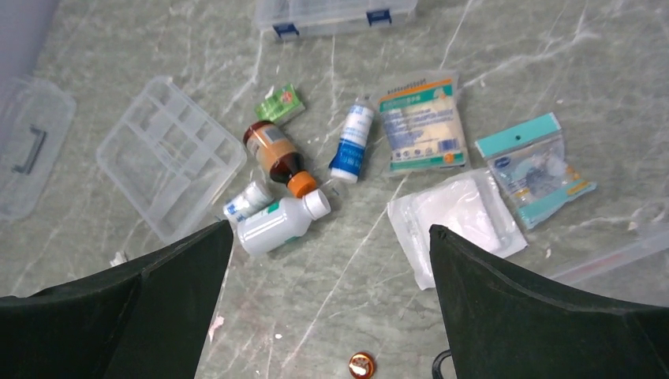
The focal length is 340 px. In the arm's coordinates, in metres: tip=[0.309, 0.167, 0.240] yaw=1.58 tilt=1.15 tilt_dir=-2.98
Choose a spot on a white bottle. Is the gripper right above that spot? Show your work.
White bottle: at (277, 225)
Where the gripper would land: (404, 257)
Error right in the picture ~ -0.126 m
Error up in the picture ~ 0.033 m
Picture right, in the arm's axes = (cos(yaw), sin(yaw)) = (cos(1.58), sin(1.58)) = (-0.009, 1.000)
Picture up, in the arm's axes = (-sin(yaw), cos(yaw)) = (-1.000, -0.009)
Move = error right * picture right + error up * picture up = -0.126 * (-0.009, 1.000) + 0.033 * (-1.000, -0.009) = (-0.032, -0.126) m
Goal = tip + move = (0.309, 0.167) + (-0.032, -0.126) = (0.277, 0.041) m
Length of the move = sqrt((-0.032)**2 + (-0.126)**2) = 0.130 m
Lined up (within 0.02 m)? 0.130 >= 0.02, so no
